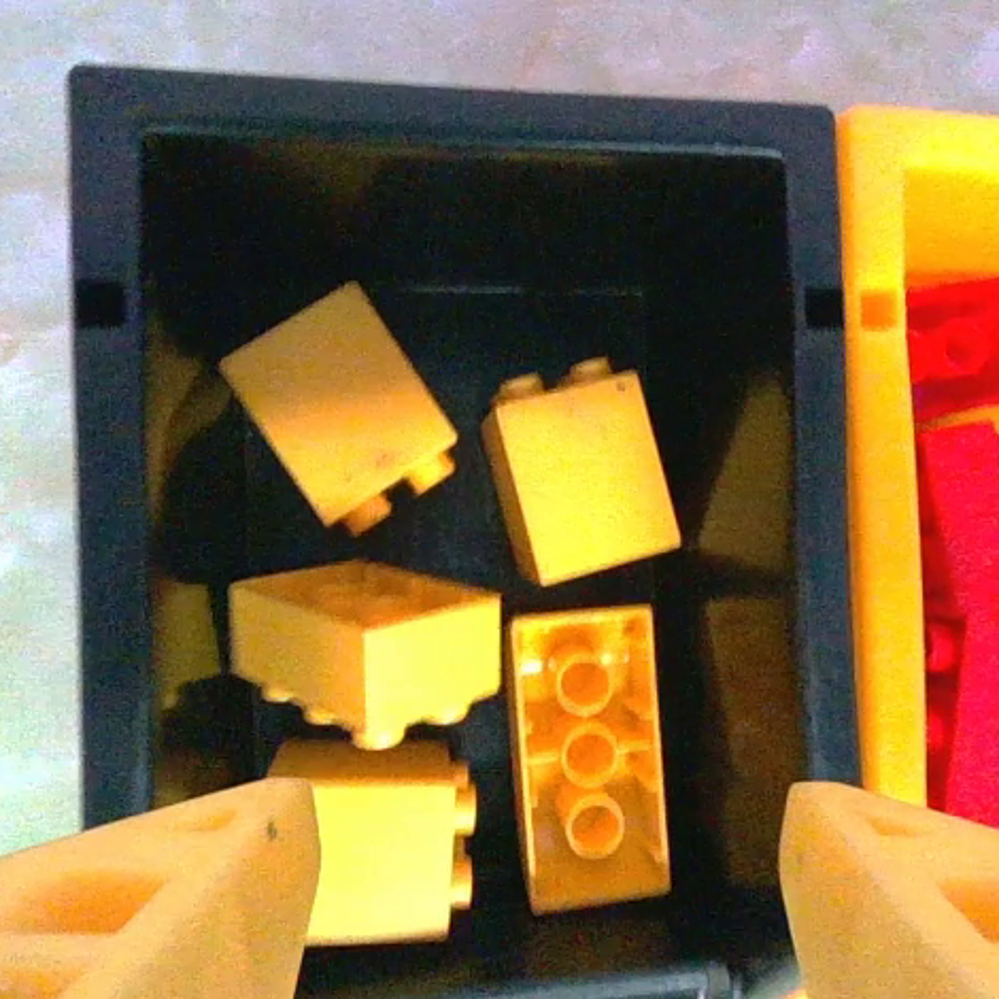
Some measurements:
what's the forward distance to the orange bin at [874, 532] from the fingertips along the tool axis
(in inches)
2.0 inches
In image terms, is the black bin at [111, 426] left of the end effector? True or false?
true
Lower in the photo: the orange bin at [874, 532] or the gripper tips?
the gripper tips
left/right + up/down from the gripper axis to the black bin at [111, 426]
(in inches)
2.5 inches to the left and 1.0 inches up
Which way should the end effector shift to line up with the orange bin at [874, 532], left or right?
right
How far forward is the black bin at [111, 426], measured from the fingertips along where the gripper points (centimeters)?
4.0 centimeters
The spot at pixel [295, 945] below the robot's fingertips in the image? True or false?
true
